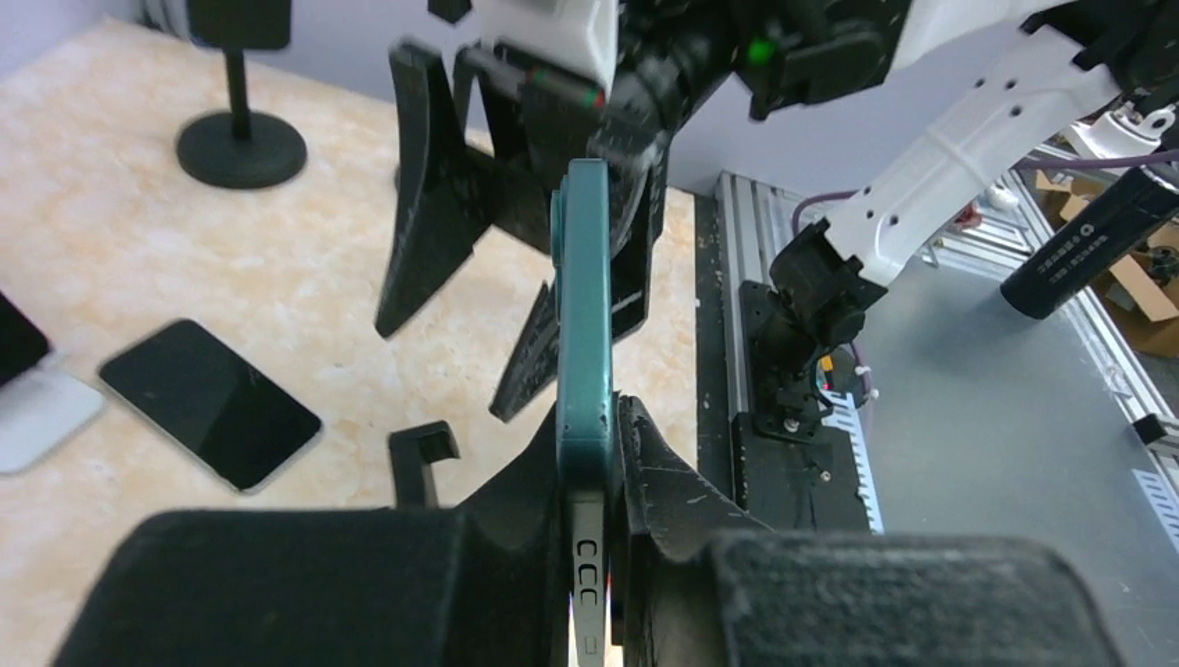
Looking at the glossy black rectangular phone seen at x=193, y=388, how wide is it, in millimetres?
70 mm
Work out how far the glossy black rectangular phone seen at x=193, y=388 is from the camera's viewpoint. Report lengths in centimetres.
42.1 cm
